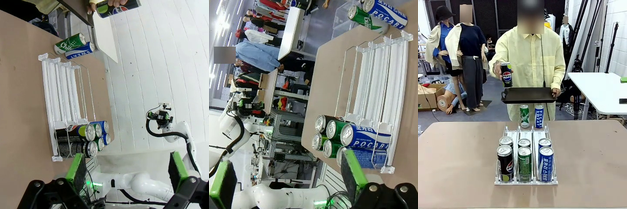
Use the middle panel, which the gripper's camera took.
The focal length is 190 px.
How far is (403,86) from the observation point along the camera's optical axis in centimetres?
48.6

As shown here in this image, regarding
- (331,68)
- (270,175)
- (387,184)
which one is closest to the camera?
(387,184)

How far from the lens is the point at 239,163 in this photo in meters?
2.919

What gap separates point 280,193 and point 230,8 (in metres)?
4.941

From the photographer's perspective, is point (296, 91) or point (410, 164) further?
point (296, 91)

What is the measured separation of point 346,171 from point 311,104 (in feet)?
3.147

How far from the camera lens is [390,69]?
543 millimetres

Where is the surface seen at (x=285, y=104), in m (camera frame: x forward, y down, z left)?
(3.666, -0.005, 0.519)

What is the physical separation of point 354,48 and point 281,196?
0.746 meters

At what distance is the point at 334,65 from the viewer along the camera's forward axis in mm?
910

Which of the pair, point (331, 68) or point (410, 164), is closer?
point (410, 164)

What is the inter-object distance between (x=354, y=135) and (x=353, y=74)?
14.33 inches

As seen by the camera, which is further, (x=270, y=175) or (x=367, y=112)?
(x=270, y=175)

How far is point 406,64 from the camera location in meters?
0.490

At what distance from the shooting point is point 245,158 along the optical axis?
277.7 cm

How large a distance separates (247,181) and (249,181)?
0.039m

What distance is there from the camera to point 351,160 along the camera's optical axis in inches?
5.02

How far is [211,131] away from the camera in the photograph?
3403 mm

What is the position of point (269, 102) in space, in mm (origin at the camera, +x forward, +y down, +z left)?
(2265, -29, 513)

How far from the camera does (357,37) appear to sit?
2.479ft

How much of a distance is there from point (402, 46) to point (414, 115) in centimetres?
20.0

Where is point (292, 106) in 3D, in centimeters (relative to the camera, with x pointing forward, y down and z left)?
(384.6, 2.6, 40.6)

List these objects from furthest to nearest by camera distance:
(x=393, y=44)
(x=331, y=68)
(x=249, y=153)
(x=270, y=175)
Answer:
(x=270, y=175)
(x=249, y=153)
(x=331, y=68)
(x=393, y=44)
